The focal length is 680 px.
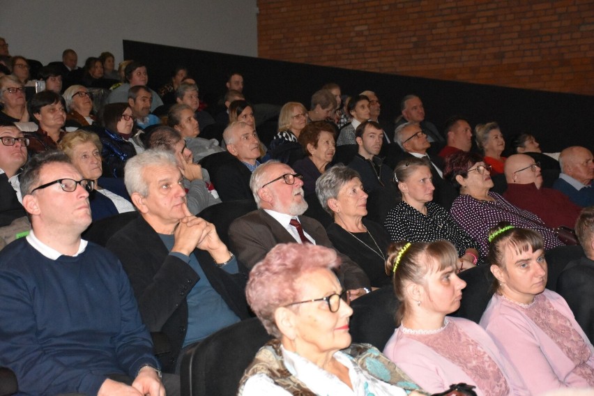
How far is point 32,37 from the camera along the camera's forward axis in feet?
27.1

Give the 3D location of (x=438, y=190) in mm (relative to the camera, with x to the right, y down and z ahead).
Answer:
(938, -49, 4484)

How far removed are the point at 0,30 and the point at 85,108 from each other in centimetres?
303

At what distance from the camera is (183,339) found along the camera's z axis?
244cm

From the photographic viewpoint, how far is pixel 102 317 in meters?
2.15

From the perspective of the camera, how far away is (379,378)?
1.91 meters

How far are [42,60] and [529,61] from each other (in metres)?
6.12

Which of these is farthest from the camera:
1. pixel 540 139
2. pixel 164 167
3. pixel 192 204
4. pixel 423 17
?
pixel 423 17

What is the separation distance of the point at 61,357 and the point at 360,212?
1.91m

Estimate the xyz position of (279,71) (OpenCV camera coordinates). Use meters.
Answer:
(-0.23, -1.65, 8.83)

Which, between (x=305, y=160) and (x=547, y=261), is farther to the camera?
(x=305, y=160)

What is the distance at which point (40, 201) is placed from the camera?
215 centimetres

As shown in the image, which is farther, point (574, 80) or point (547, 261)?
point (574, 80)

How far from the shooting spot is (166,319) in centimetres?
237

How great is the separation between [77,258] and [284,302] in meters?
0.79

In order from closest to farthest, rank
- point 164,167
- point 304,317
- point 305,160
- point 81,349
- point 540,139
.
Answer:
point 304,317
point 81,349
point 164,167
point 305,160
point 540,139

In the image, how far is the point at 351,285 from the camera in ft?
10.4

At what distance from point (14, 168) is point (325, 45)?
7200 mm

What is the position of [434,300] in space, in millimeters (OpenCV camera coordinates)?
(465, 345, 2279)

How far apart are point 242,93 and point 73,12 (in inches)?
93.0

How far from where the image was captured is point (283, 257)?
71.0 inches

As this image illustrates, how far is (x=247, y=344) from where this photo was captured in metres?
1.90
